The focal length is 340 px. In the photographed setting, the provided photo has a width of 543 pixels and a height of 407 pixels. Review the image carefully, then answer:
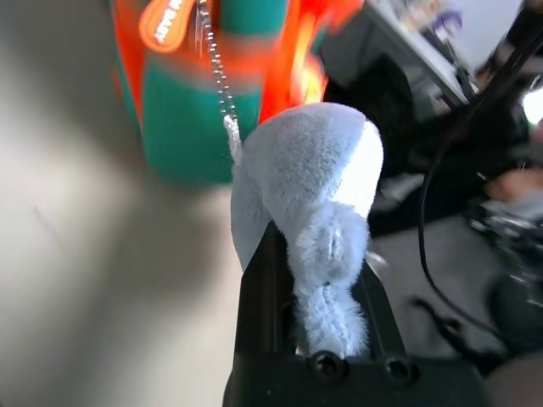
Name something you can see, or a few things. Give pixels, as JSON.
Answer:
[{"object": "plush shark", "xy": [310, 182]}, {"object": "bead chain", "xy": [218, 73]}]

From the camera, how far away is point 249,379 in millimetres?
61

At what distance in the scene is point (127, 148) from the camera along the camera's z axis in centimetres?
20.9

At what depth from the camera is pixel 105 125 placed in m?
0.206

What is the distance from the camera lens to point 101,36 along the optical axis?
0.232 metres
